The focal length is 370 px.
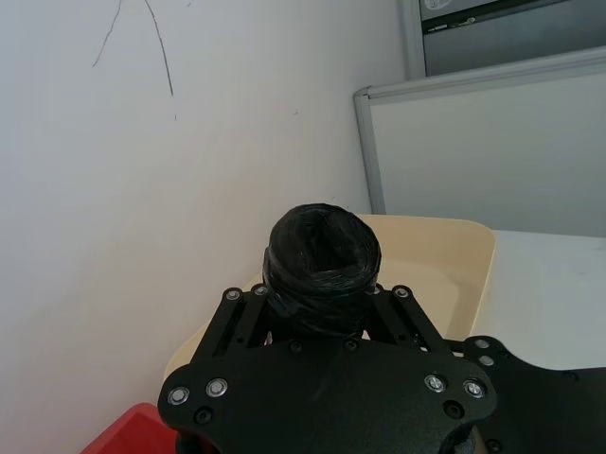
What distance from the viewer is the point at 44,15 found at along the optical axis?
0.286 metres

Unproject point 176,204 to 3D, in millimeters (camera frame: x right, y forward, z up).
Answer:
(-143, 416, 18)

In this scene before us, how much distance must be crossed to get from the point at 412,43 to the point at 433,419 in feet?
2.933

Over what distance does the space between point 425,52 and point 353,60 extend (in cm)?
22.6

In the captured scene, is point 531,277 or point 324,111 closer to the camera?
point 531,277

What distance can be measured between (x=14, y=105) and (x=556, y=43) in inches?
33.91

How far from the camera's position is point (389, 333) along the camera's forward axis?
139 millimetres

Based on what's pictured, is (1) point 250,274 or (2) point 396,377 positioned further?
(1) point 250,274

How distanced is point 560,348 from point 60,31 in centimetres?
56.8

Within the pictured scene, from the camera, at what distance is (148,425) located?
32.8 centimetres

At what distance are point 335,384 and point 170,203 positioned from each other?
1.146ft

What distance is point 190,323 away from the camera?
456 millimetres

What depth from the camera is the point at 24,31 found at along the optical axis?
0.276m

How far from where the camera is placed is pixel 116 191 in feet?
1.166

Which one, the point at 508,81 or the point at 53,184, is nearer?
the point at 53,184

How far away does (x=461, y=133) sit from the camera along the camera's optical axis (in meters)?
0.678

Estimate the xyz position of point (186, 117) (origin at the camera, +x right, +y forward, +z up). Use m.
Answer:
(-0.130, 0.410, 0.114)

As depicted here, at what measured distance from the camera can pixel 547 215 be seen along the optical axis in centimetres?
68.3

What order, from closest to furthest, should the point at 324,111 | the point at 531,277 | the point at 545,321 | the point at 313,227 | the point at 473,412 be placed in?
the point at 473,412
the point at 313,227
the point at 545,321
the point at 531,277
the point at 324,111

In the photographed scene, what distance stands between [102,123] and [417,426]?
350mm

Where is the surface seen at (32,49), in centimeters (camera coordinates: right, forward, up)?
(-20.8, 28.2, 13.1)

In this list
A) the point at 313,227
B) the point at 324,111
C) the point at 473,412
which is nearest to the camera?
the point at 473,412

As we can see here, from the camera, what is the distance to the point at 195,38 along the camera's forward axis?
0.403m
